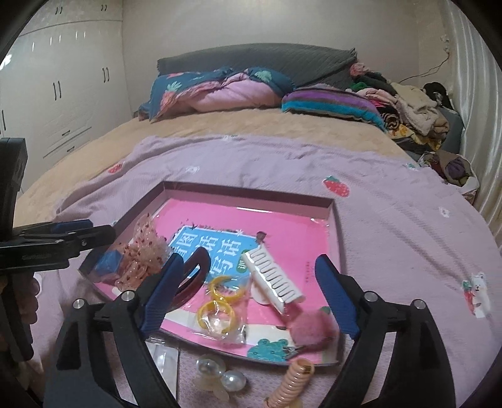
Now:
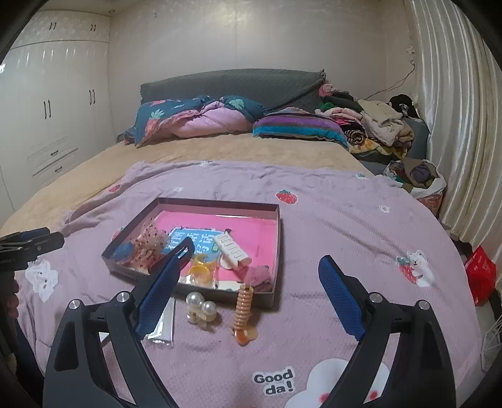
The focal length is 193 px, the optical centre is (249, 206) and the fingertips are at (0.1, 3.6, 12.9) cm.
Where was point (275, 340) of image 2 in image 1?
out of view
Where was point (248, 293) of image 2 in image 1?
[303, 373]
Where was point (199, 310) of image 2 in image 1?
[217, 383]
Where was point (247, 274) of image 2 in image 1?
[296, 321]
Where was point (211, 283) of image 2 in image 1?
[237, 332]
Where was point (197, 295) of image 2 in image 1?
[214, 361]
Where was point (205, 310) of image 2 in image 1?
[227, 386]
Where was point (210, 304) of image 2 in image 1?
[236, 377]
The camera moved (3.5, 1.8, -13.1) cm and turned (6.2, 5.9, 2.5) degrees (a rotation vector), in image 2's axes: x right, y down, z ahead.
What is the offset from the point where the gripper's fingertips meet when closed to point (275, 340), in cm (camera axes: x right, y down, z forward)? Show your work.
Same point in image 1: out of view, so can't triangulate
Depth by eye: about 19.7 cm
Right of the camera: about 3.3 cm
Down from the camera: about 16.9 cm
From the fingertips = (right, down, depth) - fingertips = (3.3, 16.9, 19.7) - (0.1, 3.6, 12.9) = (3.2, 13.3, 6.8) cm
Between the fingers? no
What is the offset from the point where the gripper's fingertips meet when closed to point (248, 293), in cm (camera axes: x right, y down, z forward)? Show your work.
Same point in image 1: (303, 373)
Lens distortion: too large to triangulate
Depth by eye: about 20.9 cm
Right of the camera: about -0.2 cm
Down from the camera: about 10.2 cm
From the fingertips = (right, down, depth) - fingertips = (-0.2, 10.2, 20.9) - (0.1, 3.6, 12.9) = (-0.3, 6.6, 8.0) cm
Between the fingers? no
